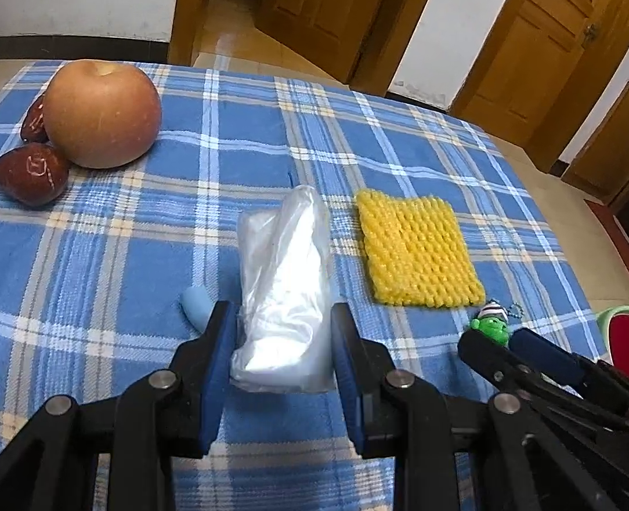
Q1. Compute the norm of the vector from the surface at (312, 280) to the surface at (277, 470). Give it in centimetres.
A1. 8.4 cm

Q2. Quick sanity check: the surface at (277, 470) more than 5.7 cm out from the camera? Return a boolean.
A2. true

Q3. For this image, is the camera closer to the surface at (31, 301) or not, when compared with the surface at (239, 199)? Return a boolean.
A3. true

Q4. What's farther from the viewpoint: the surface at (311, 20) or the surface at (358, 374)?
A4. the surface at (311, 20)

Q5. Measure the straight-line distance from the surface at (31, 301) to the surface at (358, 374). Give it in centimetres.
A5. 15.1 cm

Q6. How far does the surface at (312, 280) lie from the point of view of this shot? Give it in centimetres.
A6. 11.8 cm

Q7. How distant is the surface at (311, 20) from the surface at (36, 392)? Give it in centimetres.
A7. 200.8 cm

